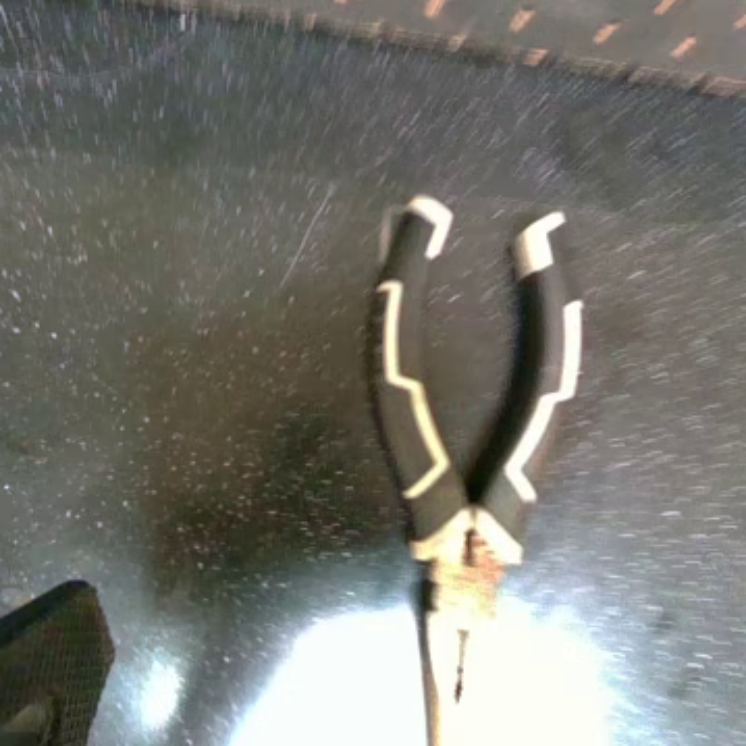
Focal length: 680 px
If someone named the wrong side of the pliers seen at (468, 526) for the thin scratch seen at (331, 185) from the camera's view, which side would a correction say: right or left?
left

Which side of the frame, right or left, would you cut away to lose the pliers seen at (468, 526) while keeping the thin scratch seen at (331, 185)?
right

